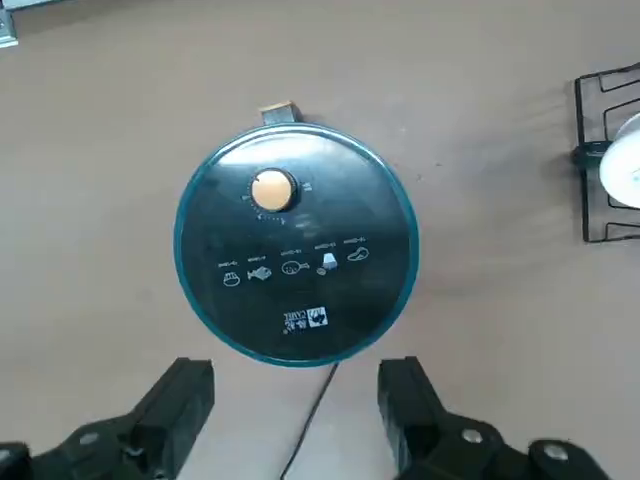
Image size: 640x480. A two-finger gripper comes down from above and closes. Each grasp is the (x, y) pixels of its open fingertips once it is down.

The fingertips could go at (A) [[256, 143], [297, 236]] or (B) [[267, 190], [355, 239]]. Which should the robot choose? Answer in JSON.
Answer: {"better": "A", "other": "finger_hits_object"}

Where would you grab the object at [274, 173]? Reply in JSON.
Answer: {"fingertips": [[274, 156], [280, 223]]}

